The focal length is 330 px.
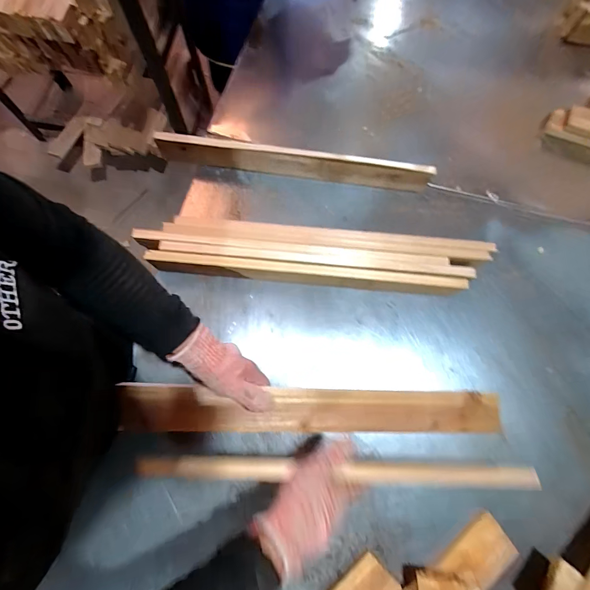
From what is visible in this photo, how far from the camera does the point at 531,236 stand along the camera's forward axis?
0.58 m

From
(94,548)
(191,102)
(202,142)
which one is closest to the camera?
(94,548)

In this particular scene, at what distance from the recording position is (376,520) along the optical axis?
1.528 feet

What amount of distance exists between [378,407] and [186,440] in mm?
283

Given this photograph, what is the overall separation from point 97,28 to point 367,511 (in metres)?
1.25

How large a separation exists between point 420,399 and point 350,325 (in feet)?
0.50

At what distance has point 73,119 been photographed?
4.417 ft

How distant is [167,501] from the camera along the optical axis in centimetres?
46.0

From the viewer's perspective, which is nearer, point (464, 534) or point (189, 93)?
point (464, 534)

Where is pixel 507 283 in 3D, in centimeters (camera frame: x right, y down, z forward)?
(36.7, -2.0, 56.6)

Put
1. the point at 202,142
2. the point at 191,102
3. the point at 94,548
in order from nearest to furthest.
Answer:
the point at 94,548 → the point at 202,142 → the point at 191,102

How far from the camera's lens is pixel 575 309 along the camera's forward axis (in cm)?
55.2

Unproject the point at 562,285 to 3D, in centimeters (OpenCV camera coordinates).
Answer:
(46.1, -1.6, 56.3)

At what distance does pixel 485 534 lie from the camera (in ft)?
1.47

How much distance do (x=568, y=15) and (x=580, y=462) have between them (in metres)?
0.92

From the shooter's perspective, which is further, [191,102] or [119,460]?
[191,102]

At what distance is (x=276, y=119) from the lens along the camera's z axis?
64.1cm

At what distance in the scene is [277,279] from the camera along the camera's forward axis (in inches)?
21.68

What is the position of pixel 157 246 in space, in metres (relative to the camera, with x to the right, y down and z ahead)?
(-0.211, -0.074, 0.504)

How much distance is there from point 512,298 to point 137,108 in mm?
1415

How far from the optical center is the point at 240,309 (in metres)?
0.54

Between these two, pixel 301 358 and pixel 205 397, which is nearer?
pixel 205 397

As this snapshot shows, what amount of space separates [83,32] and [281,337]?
983 mm
